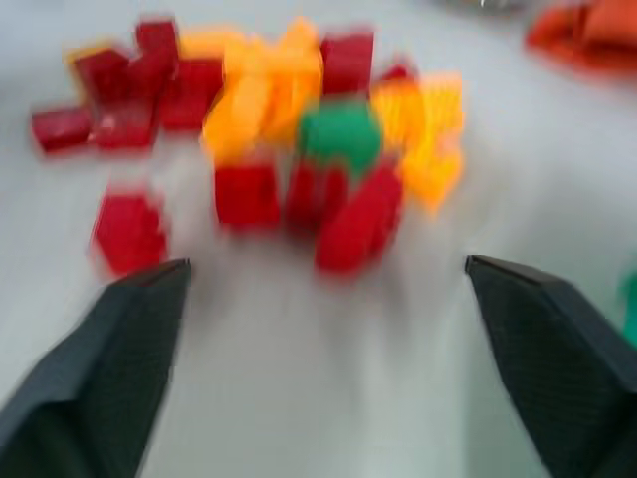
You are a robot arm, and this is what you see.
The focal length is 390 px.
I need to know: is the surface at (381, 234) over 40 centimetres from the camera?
No.
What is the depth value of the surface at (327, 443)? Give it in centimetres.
13.1
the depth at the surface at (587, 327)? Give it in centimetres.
6.4
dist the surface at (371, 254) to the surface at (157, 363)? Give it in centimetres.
11.6
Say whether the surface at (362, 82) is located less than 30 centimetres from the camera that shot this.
Yes.
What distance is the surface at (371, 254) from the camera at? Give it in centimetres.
17.6
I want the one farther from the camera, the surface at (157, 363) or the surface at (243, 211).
surface at (243, 211)
